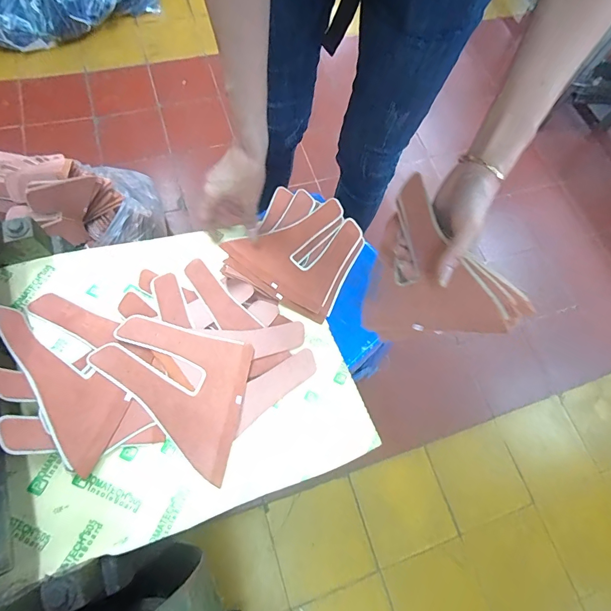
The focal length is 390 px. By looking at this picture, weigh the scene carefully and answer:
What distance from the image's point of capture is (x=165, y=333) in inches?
17.62

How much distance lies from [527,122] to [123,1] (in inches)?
58.69

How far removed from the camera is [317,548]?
835 mm

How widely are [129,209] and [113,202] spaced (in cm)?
3.4

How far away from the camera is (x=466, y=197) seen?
1.189 ft

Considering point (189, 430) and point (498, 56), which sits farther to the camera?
point (498, 56)

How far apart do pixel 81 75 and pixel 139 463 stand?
1.354m

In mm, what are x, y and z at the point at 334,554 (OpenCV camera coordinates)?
(61, 533, 833)

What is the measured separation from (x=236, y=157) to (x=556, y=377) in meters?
1.010

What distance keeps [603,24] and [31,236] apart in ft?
1.879

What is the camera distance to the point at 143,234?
840 millimetres

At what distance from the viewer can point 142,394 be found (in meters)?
0.422

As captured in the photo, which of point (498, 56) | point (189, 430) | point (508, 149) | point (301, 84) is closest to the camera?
point (508, 149)

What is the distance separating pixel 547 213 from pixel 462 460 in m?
0.904

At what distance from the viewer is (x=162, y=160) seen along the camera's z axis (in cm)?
115.4

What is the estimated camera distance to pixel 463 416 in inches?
38.23

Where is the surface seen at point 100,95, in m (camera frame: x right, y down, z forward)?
(-0.655, -0.672, 1.211)

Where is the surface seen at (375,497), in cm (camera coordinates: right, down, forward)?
(16.1, 44.3, 90.0)

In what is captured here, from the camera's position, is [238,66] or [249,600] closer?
[238,66]

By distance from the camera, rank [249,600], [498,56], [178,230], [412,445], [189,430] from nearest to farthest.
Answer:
[189,430]
[249,600]
[412,445]
[178,230]
[498,56]

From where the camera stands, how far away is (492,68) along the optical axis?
1216mm

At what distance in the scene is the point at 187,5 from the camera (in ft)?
4.536

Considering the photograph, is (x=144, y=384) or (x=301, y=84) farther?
(x=301, y=84)
